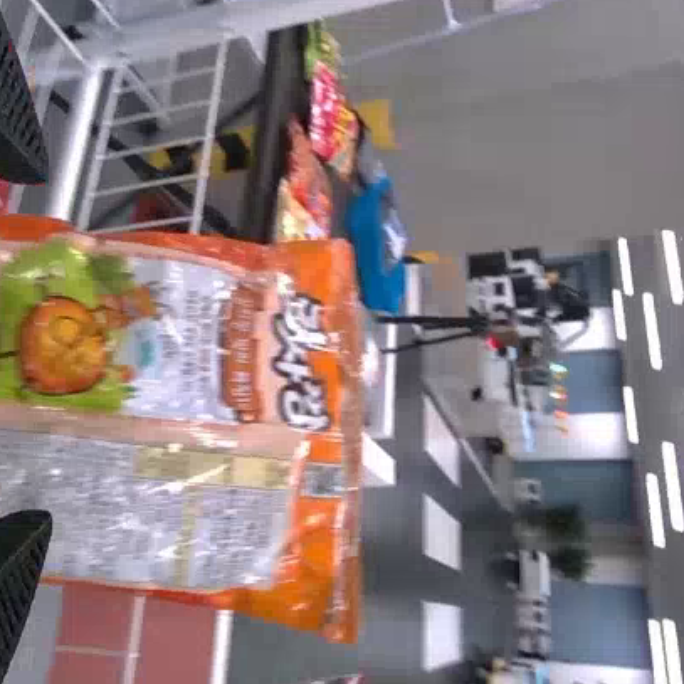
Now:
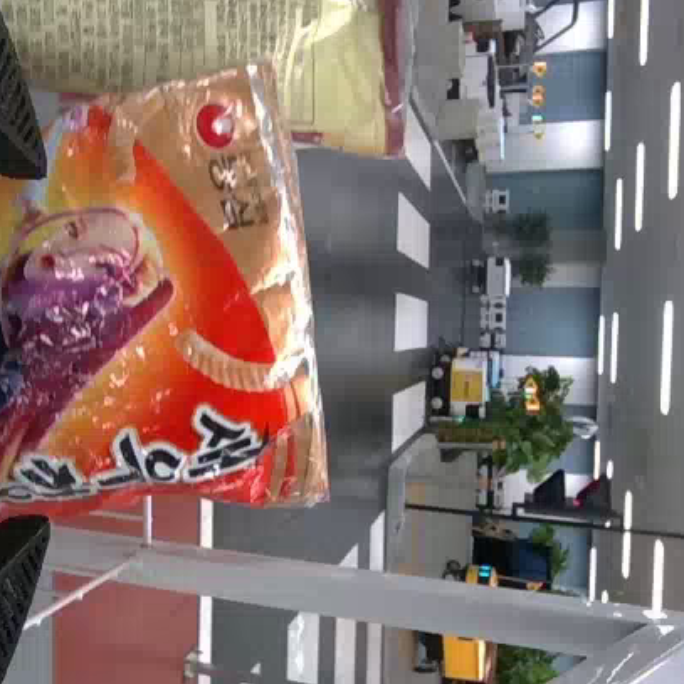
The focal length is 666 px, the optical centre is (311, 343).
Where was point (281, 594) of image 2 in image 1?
out of view
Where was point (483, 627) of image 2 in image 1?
out of view
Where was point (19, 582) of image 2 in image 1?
on the gripper
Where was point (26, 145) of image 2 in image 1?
on the gripper
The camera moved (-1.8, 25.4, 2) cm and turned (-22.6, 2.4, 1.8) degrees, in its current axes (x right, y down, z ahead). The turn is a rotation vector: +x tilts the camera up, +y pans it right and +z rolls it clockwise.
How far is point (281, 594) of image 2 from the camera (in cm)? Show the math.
In image 1: out of view, so can't triangulate
Depth by eye ≈ 26.6 cm
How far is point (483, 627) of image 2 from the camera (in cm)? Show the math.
In image 1: out of view, so can't triangulate
Depth by eye ≈ 23.8 cm
